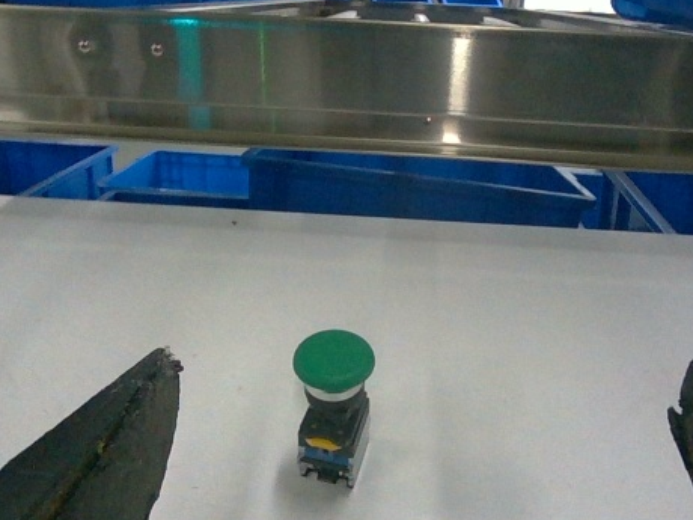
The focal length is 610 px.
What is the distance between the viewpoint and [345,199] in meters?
0.833

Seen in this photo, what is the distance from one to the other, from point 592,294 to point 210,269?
0.972 feet

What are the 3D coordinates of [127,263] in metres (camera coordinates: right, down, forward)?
(-0.173, 0.002, 0.488)

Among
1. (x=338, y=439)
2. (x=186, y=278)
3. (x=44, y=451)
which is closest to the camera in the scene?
(x=44, y=451)

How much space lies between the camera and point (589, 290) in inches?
18.06

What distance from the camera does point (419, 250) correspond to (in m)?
0.502

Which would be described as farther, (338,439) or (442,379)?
(442,379)

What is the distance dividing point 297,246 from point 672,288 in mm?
301

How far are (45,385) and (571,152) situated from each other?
1.315ft

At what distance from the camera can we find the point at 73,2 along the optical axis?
3.038 ft

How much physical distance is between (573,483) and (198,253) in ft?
1.066

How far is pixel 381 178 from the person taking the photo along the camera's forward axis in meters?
0.815

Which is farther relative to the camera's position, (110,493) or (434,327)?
(434,327)

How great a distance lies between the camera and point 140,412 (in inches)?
3.34

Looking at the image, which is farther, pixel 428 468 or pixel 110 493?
pixel 428 468

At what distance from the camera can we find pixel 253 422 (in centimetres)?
34.7

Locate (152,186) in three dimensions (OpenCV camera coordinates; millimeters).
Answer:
(-463, -178, 1468)

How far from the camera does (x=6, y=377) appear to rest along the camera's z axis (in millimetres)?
381

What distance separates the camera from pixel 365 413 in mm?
304

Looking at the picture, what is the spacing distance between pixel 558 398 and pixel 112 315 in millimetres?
304

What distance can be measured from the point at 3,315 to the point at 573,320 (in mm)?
402

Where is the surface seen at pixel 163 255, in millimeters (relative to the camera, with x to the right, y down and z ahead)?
(-147, -4, 496)

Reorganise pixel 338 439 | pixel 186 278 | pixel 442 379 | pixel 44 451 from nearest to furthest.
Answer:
pixel 44 451 < pixel 338 439 < pixel 442 379 < pixel 186 278
